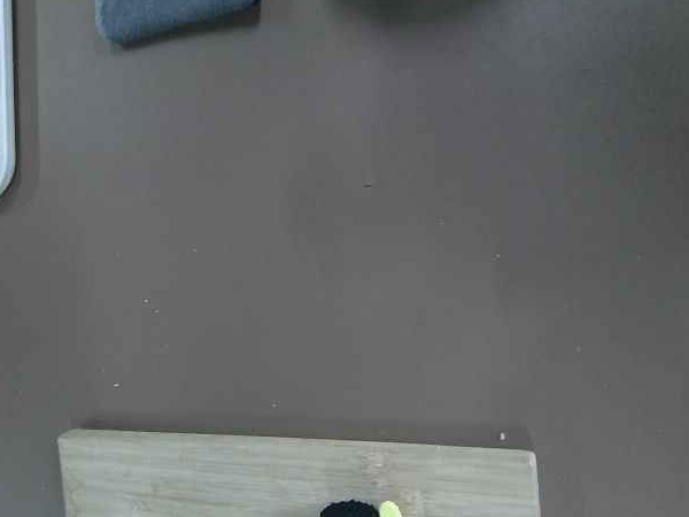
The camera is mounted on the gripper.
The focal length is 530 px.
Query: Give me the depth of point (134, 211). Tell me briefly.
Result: Maybe 0.380 meters.
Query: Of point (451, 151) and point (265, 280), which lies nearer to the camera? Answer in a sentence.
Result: The closer one is point (451, 151).
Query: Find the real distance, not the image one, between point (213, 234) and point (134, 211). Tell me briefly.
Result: Estimated: 0.068 meters.
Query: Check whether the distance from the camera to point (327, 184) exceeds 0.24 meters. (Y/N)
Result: Y
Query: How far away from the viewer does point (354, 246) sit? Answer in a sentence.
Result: That's 0.319 meters.
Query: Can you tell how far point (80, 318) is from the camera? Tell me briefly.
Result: Depth: 0.403 meters.
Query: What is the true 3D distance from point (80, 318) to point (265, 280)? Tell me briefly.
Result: Just about 0.164 meters.
